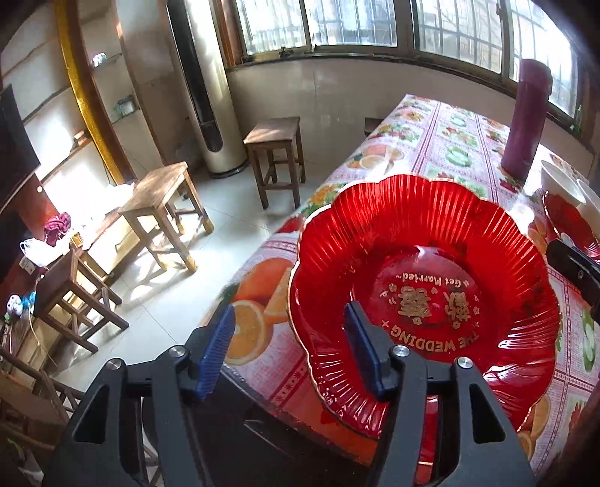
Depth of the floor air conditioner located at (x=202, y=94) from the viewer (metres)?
The floor air conditioner located at (x=202, y=94) is at a depth of 1.309 metres.
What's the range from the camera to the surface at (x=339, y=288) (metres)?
The surface at (x=339, y=288) is at a depth of 0.153 metres.
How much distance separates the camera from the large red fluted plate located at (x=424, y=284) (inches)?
From where the picture was taken, the large red fluted plate located at (x=424, y=284) is about 6.1 inches away.
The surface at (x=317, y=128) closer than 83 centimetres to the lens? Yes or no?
no
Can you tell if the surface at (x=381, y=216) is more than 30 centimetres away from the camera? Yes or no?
no
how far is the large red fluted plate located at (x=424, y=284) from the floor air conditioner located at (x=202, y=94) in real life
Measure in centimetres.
The real-world distance between the floor air conditioner located at (x=202, y=94) and the large red fluted plate located at (x=424, y=284) is approximately 175.3 centimetres.
